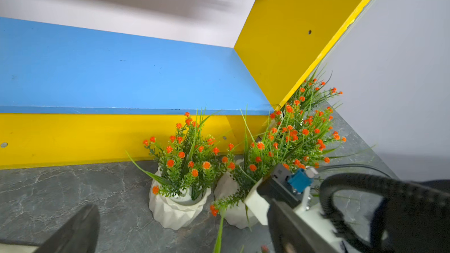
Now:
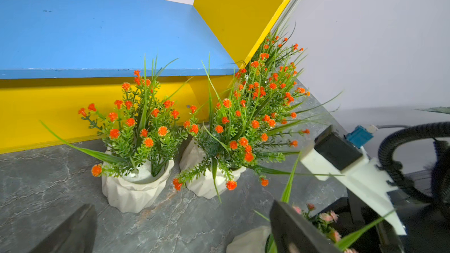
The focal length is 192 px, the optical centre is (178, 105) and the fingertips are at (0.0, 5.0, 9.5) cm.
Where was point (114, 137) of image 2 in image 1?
[170, 166]
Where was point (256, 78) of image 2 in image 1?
[290, 121]
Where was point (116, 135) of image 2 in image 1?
[171, 164]
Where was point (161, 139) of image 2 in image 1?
[204, 171]
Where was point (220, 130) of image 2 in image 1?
[253, 168]
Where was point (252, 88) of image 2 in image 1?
[285, 131]
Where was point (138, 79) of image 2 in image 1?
[188, 120]
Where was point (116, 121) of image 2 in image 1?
[171, 153]
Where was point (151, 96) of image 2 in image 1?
[197, 135]
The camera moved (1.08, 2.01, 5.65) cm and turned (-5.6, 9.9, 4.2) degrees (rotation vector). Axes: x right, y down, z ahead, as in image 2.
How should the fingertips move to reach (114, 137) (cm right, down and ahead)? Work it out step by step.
In image 1: (170, 166)
Lens distortion: small
With the camera's turn undone = (170, 166) rotated by (5.6, -9.9, -4.2) degrees = (141, 149)
Parallax in x = 141 - 114 = 27 px
Pixels from centre = 141 - 178 = -37 px
Depth = (focal length × move right - pixels from centre × move ahead) / parallax = (192 × 1.08 - (-37) × 5.65) / 27 = (207.36 - (-209.05)) / 27 = 416.41 / 27 = 15.4 cm
Right of the camera ≈ -5.2 cm
Down from the camera ≈ 2.4 cm
From the fingertips = (right, down, depth) - fingertips = (-5.2, 2.4, 15.4) - (0.0, 5.0, 9.5) = (-5.2, -2.6, 5.9) cm
Between the fingers? no
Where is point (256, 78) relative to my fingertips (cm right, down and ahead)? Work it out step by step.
In image 1: (290, 121)
Lens distortion: small, but non-square pixels can throw off triangulation
Depth by eye ≈ 29.6 cm
Right of the camera ≈ 11.9 cm
Down from the camera ≈ -4.0 cm
From the fingertips = (right, down, depth) - fingertips = (11.9, -4.0, 29.6) - (0.0, 5.0, 9.5) = (11.9, -9.0, 20.1) cm
Between the fingers? no
